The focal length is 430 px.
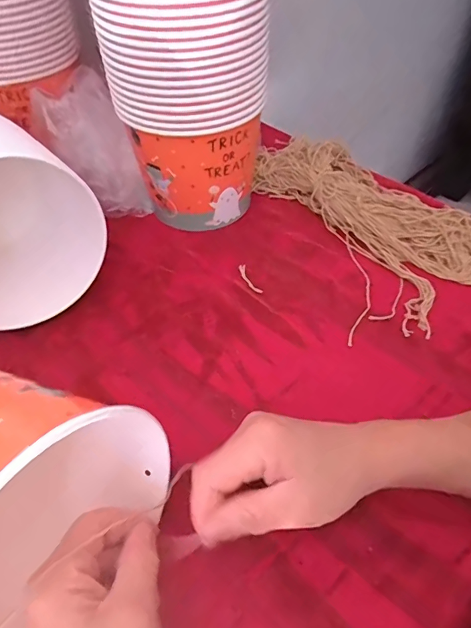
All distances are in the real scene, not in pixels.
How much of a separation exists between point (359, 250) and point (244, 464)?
1.074 feet

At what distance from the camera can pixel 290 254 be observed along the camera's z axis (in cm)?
50.0

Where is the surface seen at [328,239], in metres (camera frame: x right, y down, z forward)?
(0.110, -0.089, 0.516)

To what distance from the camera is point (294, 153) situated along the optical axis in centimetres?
60.5

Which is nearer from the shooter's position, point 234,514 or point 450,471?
point 234,514

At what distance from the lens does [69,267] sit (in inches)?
20.90

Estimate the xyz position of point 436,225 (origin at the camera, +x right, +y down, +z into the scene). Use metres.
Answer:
(0.221, -0.097, 0.476)

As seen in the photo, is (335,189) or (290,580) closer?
(290,580)

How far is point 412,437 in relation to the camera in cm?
26.7

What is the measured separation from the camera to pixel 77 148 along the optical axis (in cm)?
50.1

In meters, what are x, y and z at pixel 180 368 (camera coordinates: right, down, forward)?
(-0.051, 0.051, 0.401)

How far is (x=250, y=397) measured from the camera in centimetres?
37.6

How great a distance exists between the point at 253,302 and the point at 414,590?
0.891ft

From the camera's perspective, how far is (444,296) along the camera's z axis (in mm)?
450

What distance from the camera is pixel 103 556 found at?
252mm

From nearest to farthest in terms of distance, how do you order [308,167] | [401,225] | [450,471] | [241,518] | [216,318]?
[241,518] < [450,471] < [216,318] < [401,225] < [308,167]

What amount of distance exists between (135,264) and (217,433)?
0.734 feet

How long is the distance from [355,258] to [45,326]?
13.43 inches

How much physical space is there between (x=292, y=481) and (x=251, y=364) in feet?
0.52

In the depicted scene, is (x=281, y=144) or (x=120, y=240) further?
(x=281, y=144)

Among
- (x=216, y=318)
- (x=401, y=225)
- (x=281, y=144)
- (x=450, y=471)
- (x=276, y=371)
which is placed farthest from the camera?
(x=281, y=144)

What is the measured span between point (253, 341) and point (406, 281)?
7.27 inches

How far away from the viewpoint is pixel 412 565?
293mm
